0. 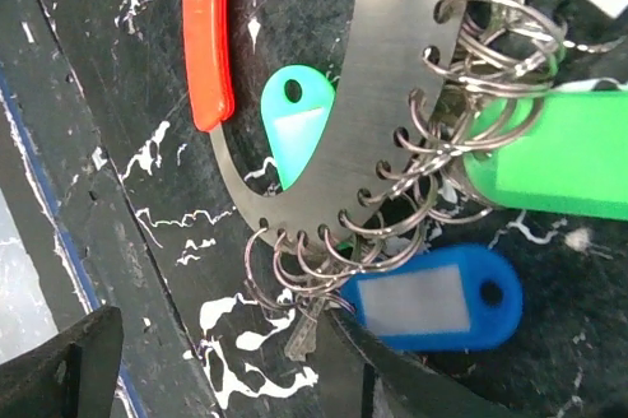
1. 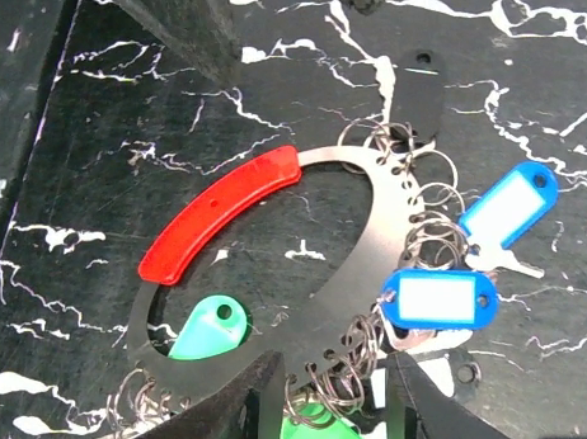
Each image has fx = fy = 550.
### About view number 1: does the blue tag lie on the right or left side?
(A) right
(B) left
(A) right

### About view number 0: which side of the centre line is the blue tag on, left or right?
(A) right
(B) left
(A) right

